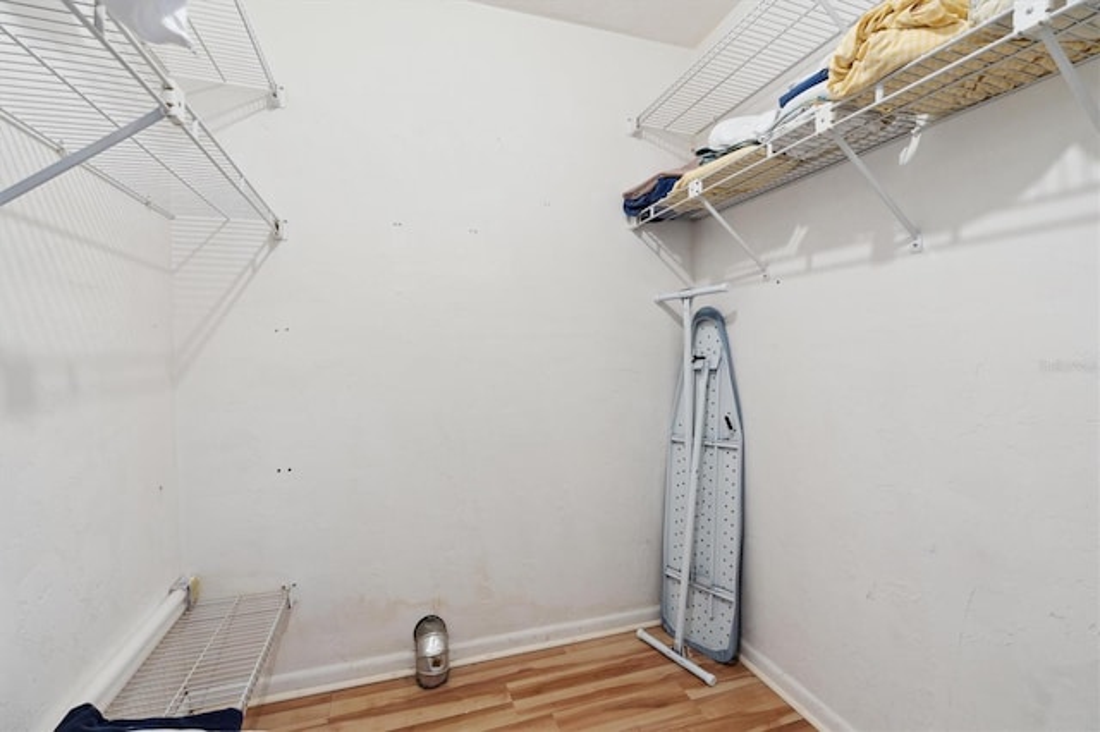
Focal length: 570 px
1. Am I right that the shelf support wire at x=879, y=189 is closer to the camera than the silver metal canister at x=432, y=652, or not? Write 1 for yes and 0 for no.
1
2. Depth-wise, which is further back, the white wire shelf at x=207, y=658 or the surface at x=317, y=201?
The surface at x=317, y=201
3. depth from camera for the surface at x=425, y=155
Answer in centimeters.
182.7 cm
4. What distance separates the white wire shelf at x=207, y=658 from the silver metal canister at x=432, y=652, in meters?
0.615 m
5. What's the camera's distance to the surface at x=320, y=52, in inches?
67.8 in
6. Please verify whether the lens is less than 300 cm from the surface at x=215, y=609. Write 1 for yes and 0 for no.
1
